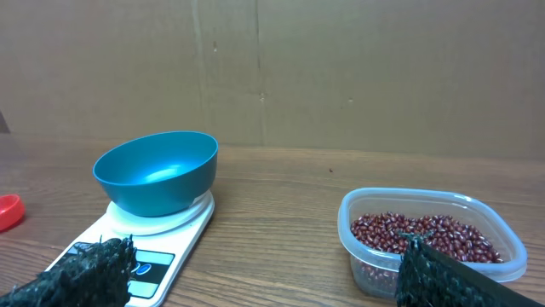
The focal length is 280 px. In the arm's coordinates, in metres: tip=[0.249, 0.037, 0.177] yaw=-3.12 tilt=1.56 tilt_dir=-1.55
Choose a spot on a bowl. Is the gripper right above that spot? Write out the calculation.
Bowl: at (157, 171)
Spot straight below the gripper: below the image
Error right in the image ≈ -0.190 m
Error up in the image ≈ 0.325 m
Image right, in the arm's axes = (cos(yaw), sin(yaw)) = (cos(-3.12), sin(-3.12)) = (-1.000, -0.022)
Image up, in the arm's axes = (-sin(yaw), cos(yaw)) = (0.022, -1.000)
Move = error right * image right + error up * image up = -0.190 * (-1.000, -0.022) + 0.325 * (0.022, -1.000) = (0.197, -0.321) m
Goal = tip + move = (0.249, 0.037) + (0.197, -0.321) = (0.446, -0.284) m
Distance to move = sqrt(0.197^2 + (-0.321)^2) = 0.377 m
Lined up (within 0.02 m)? 0.377 >= 0.02, so no
